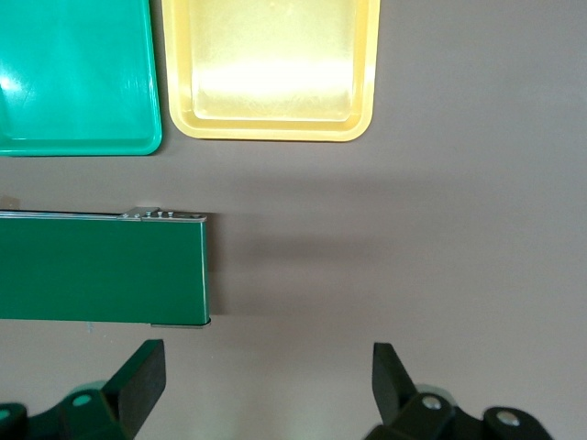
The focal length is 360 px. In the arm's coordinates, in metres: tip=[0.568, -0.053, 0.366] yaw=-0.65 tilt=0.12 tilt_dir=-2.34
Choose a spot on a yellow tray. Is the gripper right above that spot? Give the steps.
Yellow tray: at (261, 69)
Spot straight below the gripper: (288, 204)
Error right in the image ≈ -0.033 m
Error up in the image ≈ 0.185 m
Image right, in the arm's axes = (cos(yaw), sin(yaw)) = (cos(-0.65), sin(-0.65)) = (0.796, -0.605)
Image up, in the arm's axes = (-sin(yaw), cos(yaw)) = (0.605, 0.796)
Move = error right · image right + error up · image up = -0.033 · (0.796, -0.605) + 0.185 · (0.605, 0.796) = (0.086, 0.167) m
New position = tip + move = (0.568, -0.053) + (0.086, 0.167) = (0.654, 0.114) m
Length of the move = √(0.086² + 0.167²) = 0.188 m
Lined up (within 0.02 m)? 0.188 ≥ 0.02, so no
